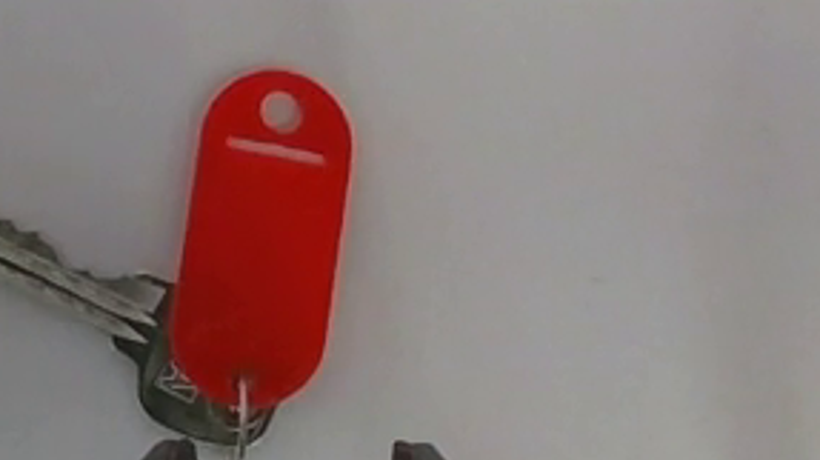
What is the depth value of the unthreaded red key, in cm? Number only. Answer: 17.4
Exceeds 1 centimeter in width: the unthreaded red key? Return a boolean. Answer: true
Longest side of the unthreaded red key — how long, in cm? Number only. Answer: 4.9
